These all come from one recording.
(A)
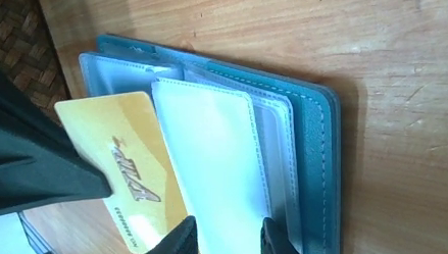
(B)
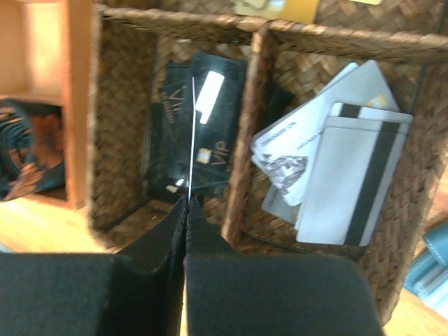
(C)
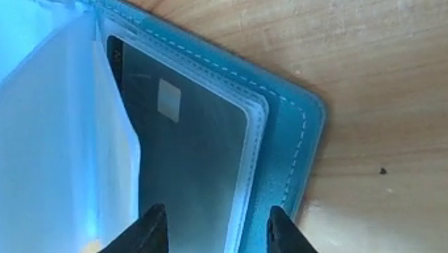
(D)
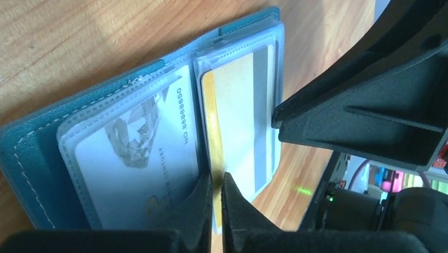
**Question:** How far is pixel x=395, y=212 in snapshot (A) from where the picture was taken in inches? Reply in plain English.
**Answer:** 4.4 in from the camera.

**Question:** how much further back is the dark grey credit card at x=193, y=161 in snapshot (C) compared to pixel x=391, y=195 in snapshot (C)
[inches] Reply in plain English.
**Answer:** Something like 1.1 in.

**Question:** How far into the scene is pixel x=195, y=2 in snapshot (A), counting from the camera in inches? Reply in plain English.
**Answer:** Pixel x=195, y=2 in snapshot (A) sits about 6.3 in away.

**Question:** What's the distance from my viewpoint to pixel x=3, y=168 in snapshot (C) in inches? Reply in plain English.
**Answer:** Around 5.6 in.

